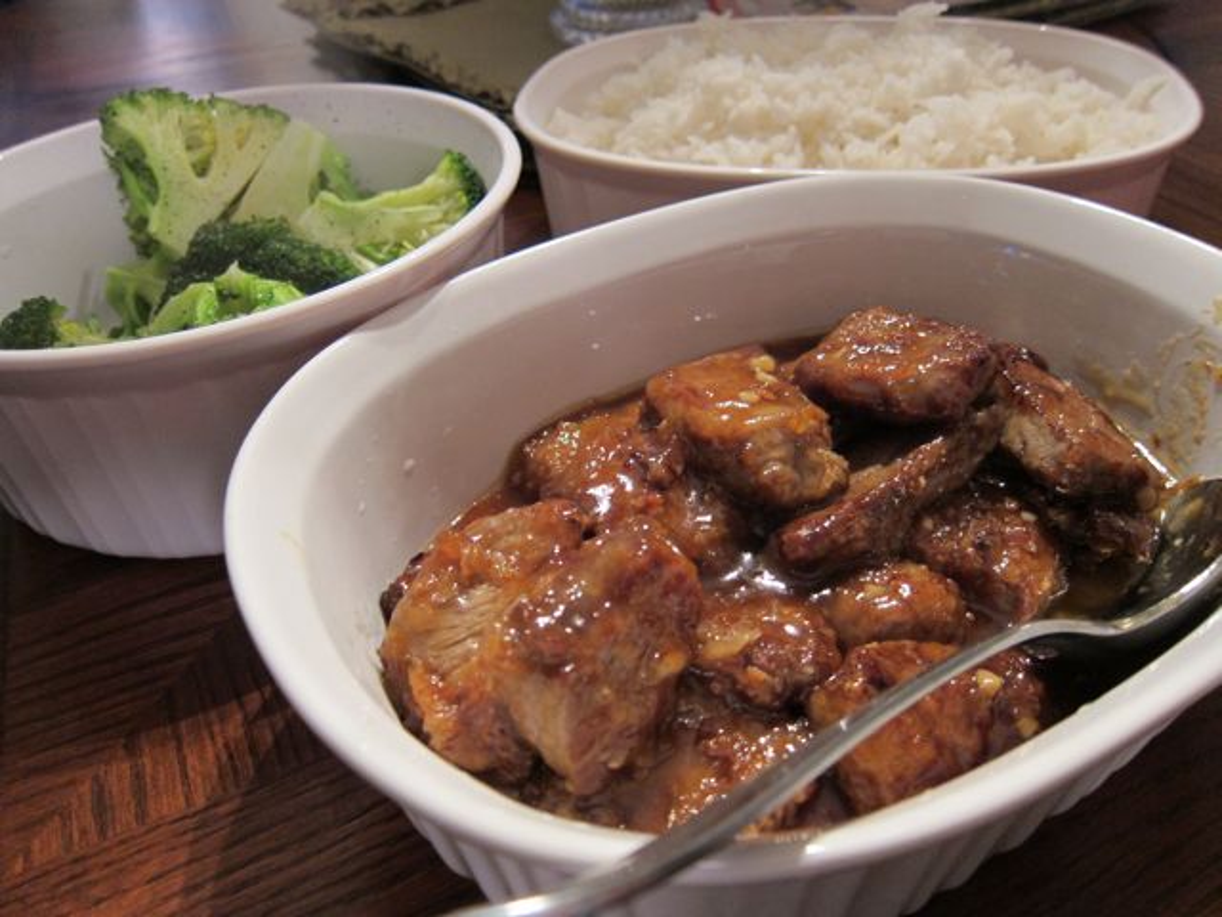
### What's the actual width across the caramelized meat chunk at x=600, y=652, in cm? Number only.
3.4

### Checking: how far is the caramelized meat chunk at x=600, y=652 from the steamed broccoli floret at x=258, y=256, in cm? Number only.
18.6

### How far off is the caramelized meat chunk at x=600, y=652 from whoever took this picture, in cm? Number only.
28.2

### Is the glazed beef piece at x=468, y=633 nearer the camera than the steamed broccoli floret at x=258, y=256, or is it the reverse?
glazed beef piece

